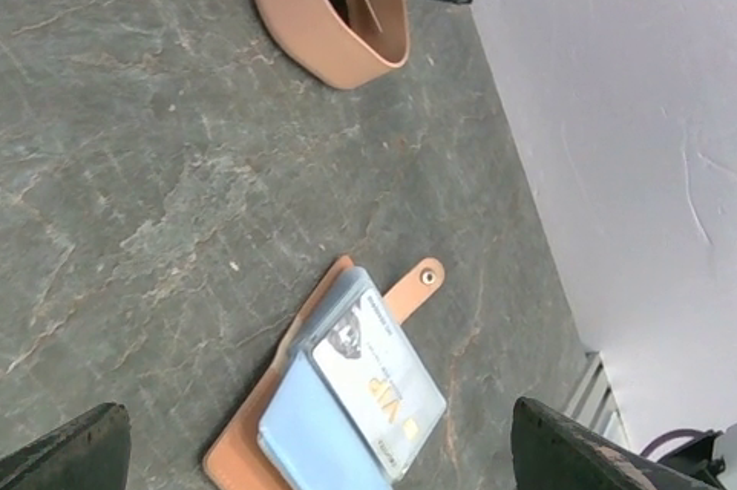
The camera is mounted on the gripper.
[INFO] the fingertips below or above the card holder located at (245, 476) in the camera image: above
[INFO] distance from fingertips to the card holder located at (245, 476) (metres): 0.134
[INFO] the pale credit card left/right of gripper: right
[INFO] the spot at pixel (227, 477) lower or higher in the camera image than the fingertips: lower
